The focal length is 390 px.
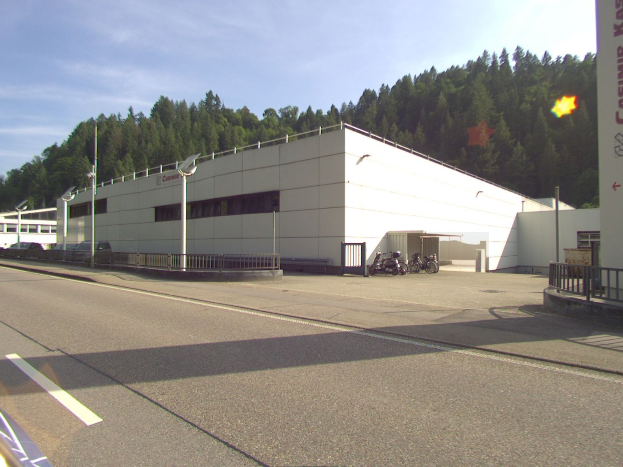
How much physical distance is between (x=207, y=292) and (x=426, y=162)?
20.0m

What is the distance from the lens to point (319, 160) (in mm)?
20407

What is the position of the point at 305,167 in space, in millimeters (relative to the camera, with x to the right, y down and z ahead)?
(-342, -3475, 21080)

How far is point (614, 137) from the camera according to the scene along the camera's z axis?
23.0 feet

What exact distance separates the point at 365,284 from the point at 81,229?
129 ft

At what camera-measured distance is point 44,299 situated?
10.1m

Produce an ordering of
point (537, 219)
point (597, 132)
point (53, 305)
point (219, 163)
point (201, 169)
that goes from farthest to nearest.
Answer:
point (537, 219)
point (201, 169)
point (219, 163)
point (53, 305)
point (597, 132)

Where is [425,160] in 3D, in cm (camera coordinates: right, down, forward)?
(781, -486, 2637)

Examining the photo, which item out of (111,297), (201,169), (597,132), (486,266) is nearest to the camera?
(597,132)

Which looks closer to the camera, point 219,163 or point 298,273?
point 298,273

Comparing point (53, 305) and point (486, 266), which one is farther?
point (486, 266)

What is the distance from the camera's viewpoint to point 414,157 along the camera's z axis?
82.3ft

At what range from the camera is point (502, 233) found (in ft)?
129

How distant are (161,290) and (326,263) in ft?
32.7

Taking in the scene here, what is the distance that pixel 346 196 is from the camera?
19.4 meters

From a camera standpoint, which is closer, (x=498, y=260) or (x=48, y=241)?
(x=498, y=260)

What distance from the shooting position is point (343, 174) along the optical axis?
63.4 feet

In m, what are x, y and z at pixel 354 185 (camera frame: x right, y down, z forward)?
(2.21, -2.42, 19.90)

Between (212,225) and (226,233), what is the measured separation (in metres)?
1.72

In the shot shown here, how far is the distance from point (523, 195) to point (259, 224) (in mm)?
39148

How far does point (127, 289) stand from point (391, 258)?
11.9 metres

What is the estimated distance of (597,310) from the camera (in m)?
6.35

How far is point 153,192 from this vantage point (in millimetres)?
32591
